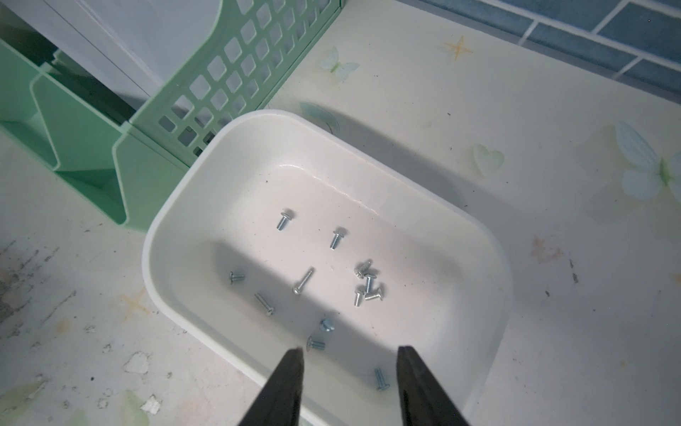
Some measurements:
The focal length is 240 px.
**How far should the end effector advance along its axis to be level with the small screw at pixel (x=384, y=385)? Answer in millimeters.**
66 millimeters

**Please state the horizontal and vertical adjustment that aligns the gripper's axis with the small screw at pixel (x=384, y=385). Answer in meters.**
right by 0.036 meters, down by 0.129 meters

